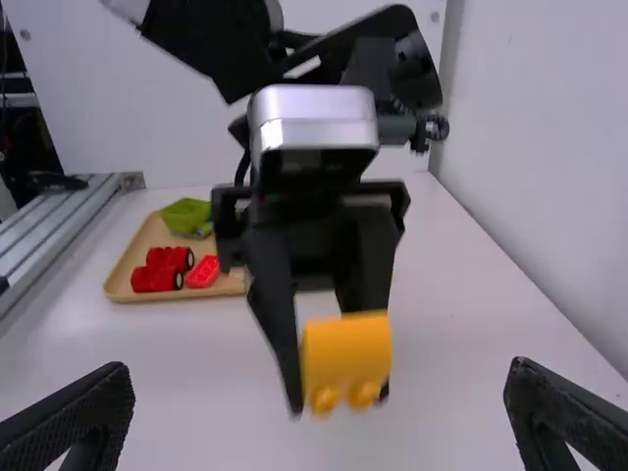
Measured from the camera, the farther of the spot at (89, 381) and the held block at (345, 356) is the held block at (345, 356).
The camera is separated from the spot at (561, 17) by 472 mm.
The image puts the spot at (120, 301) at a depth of 497 mm.
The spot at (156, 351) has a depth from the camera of 424 mm.
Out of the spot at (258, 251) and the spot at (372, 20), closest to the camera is the spot at (258, 251).
